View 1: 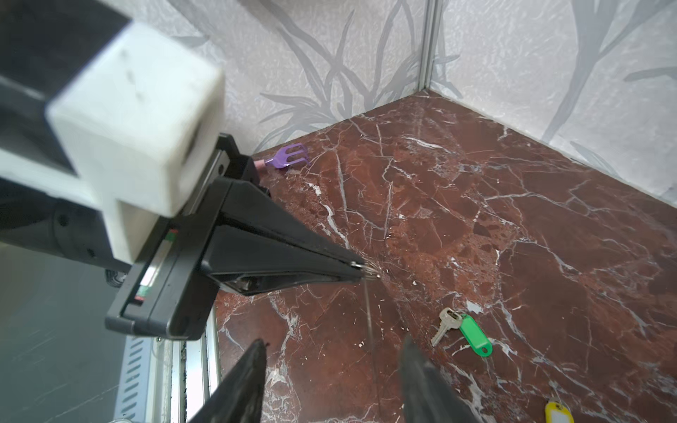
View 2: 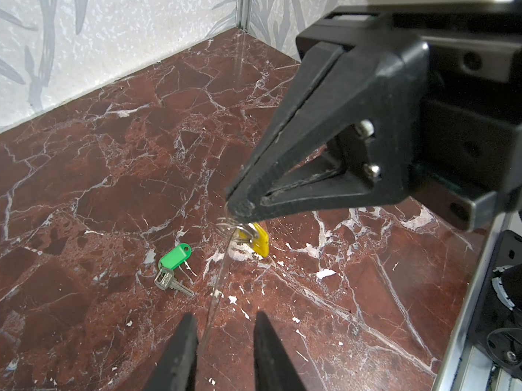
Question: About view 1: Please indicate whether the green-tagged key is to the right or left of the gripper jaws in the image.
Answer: Right.

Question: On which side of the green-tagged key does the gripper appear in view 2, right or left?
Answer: Right.

